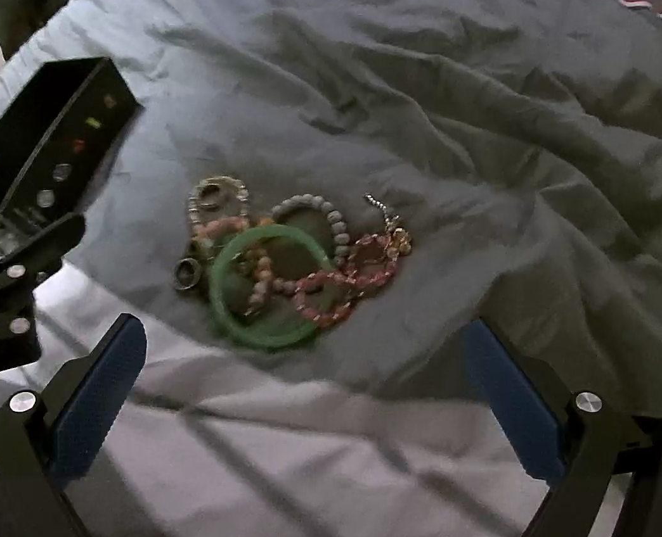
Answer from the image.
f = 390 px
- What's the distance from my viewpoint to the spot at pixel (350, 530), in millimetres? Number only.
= 146
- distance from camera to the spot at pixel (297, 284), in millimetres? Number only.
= 237
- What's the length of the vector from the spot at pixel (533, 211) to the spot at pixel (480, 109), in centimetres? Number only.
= 8.7
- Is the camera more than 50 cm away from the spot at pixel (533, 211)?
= No
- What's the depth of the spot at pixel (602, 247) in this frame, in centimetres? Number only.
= 20.3
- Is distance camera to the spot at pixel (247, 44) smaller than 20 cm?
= No
